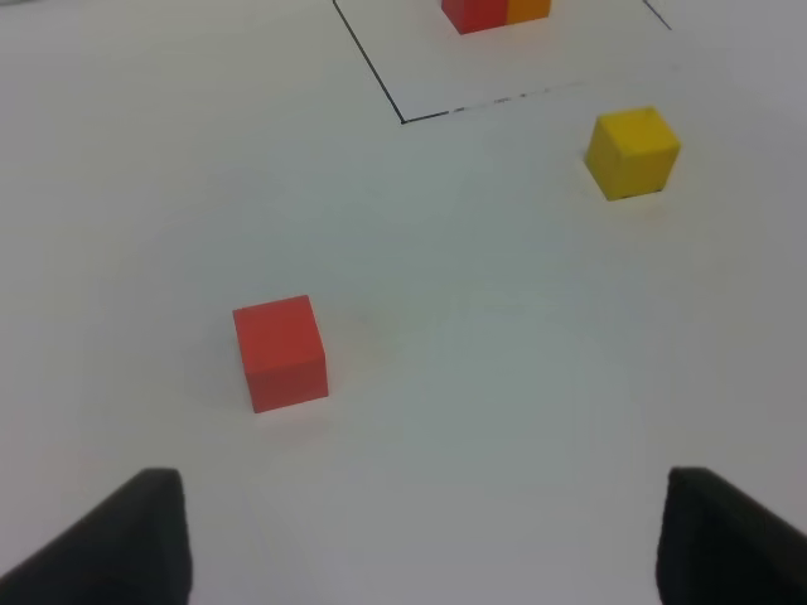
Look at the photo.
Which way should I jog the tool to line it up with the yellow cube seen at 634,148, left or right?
From what I can see, right.
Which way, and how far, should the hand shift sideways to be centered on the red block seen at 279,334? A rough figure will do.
From here, 7 cm to the left.
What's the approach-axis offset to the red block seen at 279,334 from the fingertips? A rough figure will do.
25 cm along the approach axis.
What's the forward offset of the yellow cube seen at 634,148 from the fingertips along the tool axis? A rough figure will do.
37 cm.
